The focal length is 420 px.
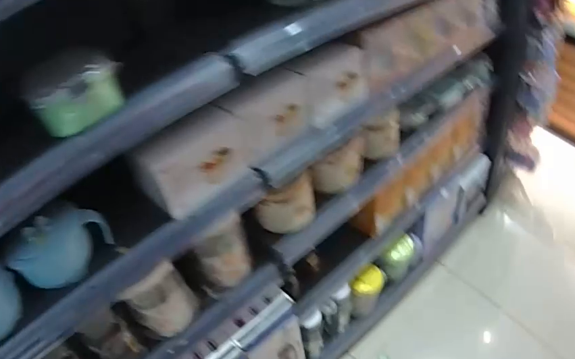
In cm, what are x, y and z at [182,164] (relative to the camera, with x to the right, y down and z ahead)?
(-17.9, -2.8, 70.1)

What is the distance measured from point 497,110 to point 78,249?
1821 millimetres

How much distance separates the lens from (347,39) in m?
0.860

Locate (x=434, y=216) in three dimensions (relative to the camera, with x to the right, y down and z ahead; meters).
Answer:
(0.606, 0.127, 1.631)

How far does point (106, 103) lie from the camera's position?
21.09 inches

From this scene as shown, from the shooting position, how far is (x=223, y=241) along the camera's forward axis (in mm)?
865

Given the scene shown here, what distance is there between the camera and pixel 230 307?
94.9 cm

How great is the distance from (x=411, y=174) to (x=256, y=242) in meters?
0.670

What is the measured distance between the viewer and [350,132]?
3.256 feet

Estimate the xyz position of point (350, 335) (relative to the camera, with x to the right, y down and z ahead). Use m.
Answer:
(0.260, 0.594, 1.532)

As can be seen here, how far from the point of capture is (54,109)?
49.2cm

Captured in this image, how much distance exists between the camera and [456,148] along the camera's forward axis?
5.342ft

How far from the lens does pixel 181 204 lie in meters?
0.721

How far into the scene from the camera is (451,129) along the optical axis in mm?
1515

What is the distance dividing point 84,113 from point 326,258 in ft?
3.003
